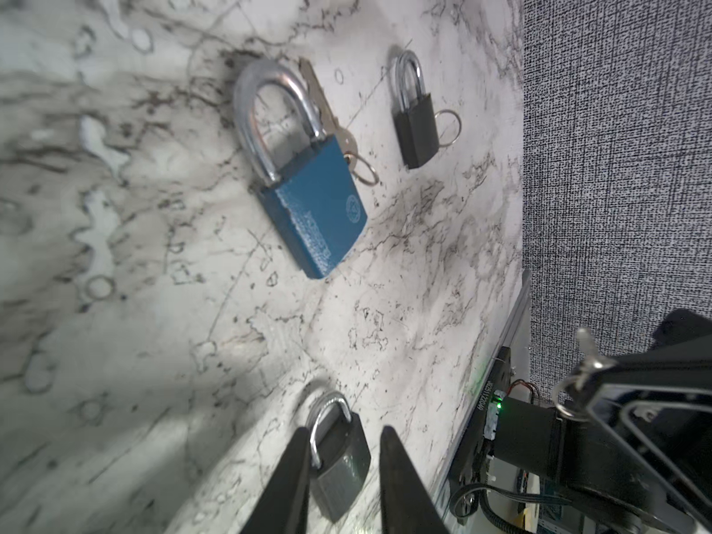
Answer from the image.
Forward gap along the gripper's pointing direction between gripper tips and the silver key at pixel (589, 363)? 0.025 m
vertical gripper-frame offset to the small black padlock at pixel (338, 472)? 0.036 m down
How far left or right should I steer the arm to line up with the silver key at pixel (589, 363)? 0.095 m right
